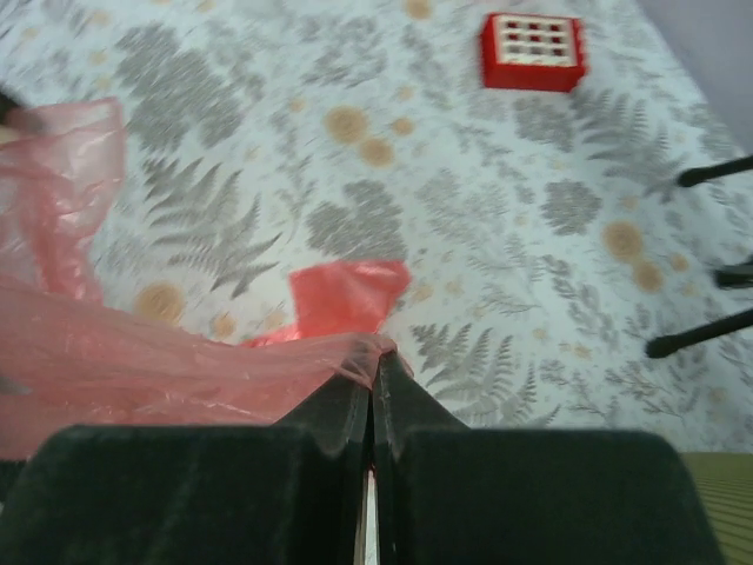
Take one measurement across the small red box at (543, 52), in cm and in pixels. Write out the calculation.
Physical span ~ 9.9 cm
Edges: (482, 49), (584, 55)
Span in pixels = sqrt((584 - 482)**2 + (55 - 49)**2) = 102 px
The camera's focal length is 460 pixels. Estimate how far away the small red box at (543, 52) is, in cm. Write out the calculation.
Distance from the camera = focal length * physical span / span in pixels = 460 * 9.9 / 102 = 44.6 cm
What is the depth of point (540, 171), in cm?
45.2
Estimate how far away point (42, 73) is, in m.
0.430
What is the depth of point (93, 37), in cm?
44.4
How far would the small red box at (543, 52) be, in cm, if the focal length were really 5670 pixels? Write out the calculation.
Distance from the camera = focal length * physical span / span in pixels = 5670 * 9.9 / 102 = 550.3 cm
